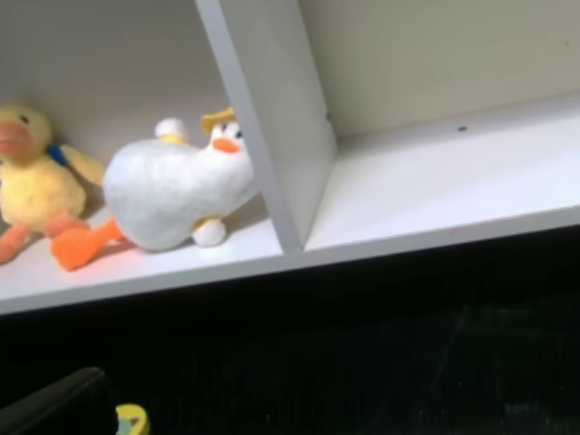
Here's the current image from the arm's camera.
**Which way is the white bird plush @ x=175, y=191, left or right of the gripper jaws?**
Left

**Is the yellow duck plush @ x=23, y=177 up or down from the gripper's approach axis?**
Down

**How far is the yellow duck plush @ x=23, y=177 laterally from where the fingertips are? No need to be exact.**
Left: 29 centimeters

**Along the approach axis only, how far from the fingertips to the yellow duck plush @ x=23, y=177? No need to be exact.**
Approximately 32 centimeters

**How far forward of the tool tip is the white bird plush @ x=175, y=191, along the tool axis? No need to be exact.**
Approximately 23 centimeters

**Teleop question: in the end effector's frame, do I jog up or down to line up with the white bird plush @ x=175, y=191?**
Down

